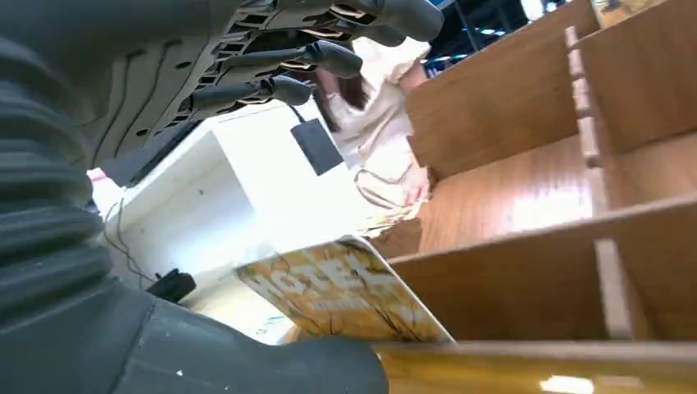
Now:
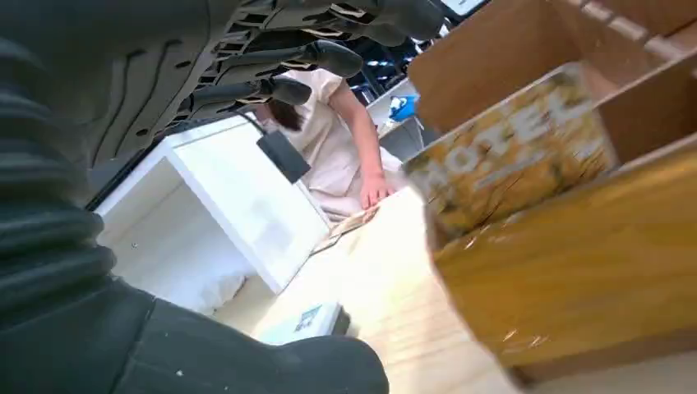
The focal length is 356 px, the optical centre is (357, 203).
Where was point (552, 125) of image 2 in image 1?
[364, 283]
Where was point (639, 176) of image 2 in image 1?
[464, 364]
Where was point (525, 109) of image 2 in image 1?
[329, 261]
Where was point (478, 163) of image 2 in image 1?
[305, 289]
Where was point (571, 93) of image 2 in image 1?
[371, 262]
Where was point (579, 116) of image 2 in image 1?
[387, 284]
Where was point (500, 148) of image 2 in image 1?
[321, 285]
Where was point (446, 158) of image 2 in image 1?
[271, 277]
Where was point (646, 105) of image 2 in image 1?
[543, 260]
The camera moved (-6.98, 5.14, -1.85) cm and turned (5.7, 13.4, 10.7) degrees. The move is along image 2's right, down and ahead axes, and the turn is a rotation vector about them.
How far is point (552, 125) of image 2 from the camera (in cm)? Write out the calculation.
Match in image 1: (364, 283)
Lens distortion: small
Without the rotation = (364, 283) rotated by (-5.7, -13.4, -10.7) degrees = (298, 328)
Disparity in x = 298 - 552 = -254 px
Pixels from centre = 298 - 357 = -59 px
Depth = (focal length * move right - pixels from centre * move ahead) / disparity = (356 * (-6.98) - (-59) * (-1.85)) / (-254) = (-2484.88 - 109.15) / (-254) = -2594.03 / (-254) = 10.2 cm
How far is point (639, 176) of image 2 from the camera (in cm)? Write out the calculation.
Match in image 1: (464, 364)
Lens distortion: small
Without the rotation = (464, 364) rotated by (-5.7, -13.4, -10.7) degrees = (412, 384)
Disparity in x = 412 - 639 = -227 px
Pixels from centre = 412 - 357 = 55 px
Depth = (focal length * move right - pixels from centre * move ahead) / disparity = (356 * (-6.98) - 55 * (-1.85)) / (-227) = (-2484.88 - (-101.75)) / (-227) = -2383.13 / (-227) = 10.5 cm
